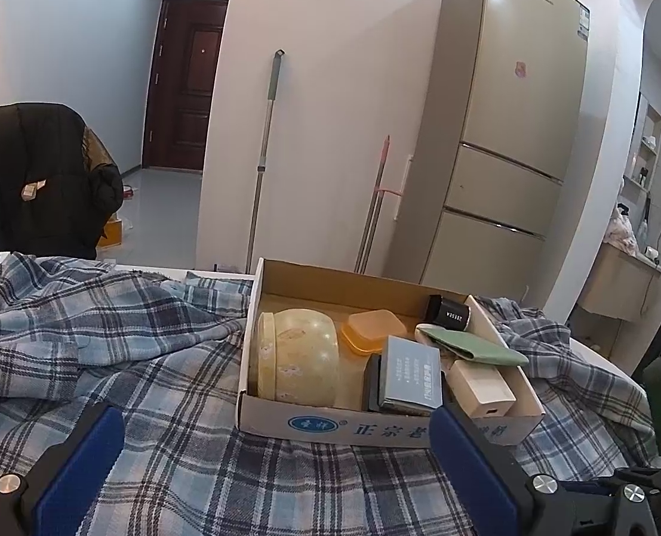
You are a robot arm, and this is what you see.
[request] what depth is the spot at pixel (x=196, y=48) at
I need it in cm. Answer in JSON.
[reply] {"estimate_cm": 335.8}
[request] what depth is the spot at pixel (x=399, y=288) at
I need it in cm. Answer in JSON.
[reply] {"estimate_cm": 38.4}
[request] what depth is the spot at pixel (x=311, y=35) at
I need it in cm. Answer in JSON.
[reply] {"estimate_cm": 137.2}
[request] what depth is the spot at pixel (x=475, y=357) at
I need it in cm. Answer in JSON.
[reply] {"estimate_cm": 26.4}
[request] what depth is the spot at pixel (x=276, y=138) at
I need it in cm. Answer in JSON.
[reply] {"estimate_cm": 154.1}
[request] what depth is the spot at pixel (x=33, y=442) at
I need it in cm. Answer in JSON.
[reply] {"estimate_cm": 14.7}
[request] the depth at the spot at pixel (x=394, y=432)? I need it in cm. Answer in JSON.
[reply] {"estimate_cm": 22.2}
